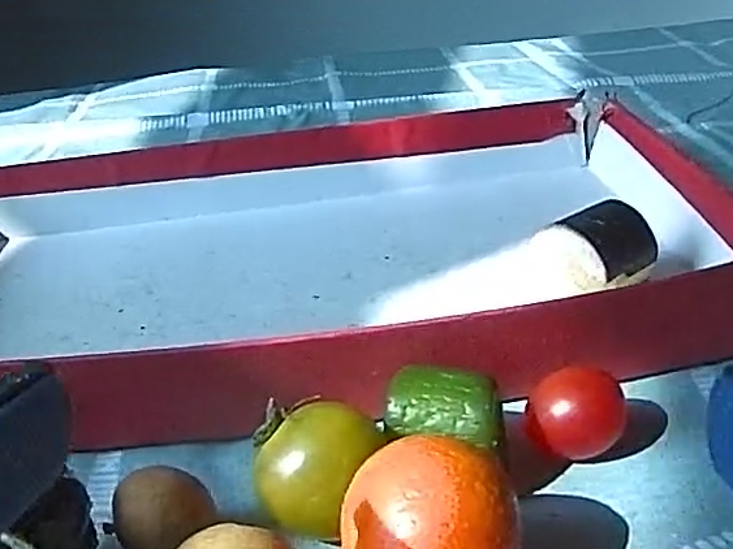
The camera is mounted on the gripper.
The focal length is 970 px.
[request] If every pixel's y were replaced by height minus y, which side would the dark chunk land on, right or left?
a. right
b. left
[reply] b
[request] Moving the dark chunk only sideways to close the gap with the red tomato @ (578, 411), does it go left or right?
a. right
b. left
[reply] a
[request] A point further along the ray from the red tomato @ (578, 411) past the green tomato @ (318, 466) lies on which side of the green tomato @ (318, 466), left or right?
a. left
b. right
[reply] a
